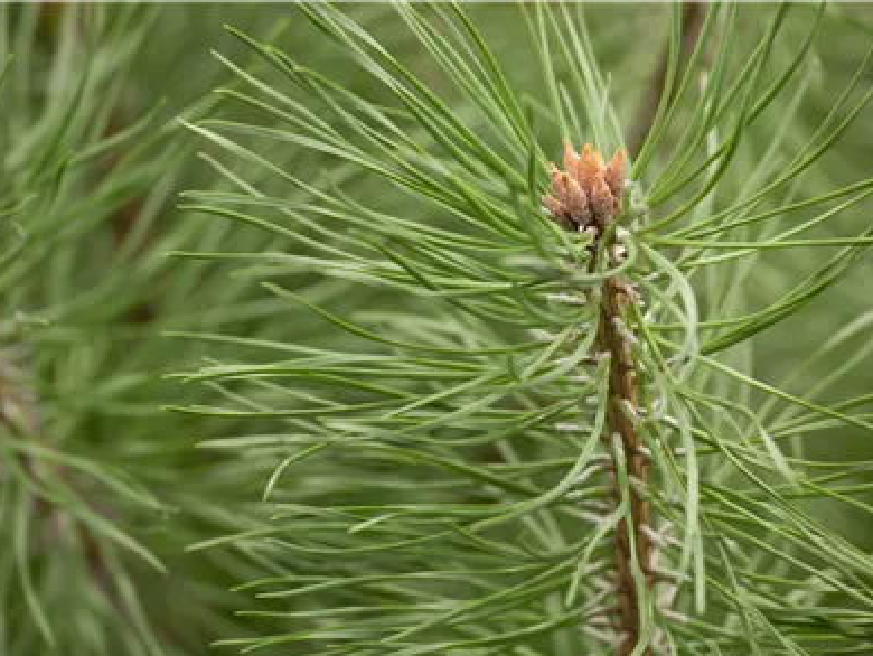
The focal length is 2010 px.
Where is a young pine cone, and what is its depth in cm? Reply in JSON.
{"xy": [585, 189], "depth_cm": 35.5}
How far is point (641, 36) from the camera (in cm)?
57.5
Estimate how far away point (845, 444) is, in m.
0.607
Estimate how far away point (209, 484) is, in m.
0.486
